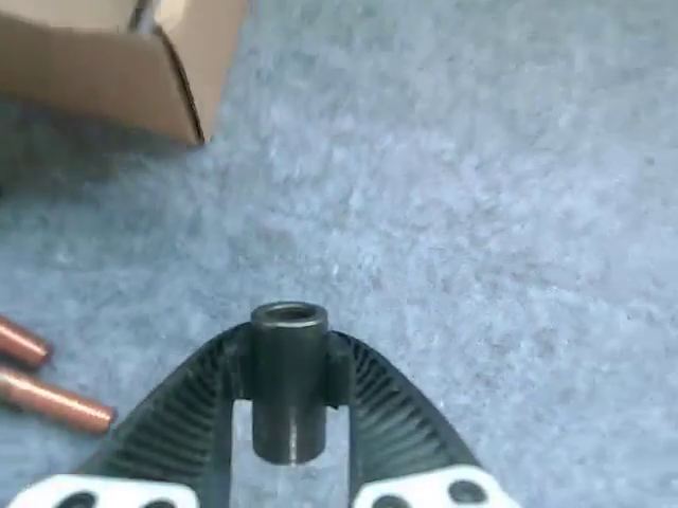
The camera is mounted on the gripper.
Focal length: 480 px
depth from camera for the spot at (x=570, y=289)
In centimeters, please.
18.2
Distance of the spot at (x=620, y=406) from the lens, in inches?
7.0
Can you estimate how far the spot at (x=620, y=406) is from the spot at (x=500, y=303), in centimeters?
5.8
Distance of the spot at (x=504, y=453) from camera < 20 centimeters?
Yes
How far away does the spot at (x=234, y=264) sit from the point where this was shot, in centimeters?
17.0
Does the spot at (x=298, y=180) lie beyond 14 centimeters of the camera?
Yes
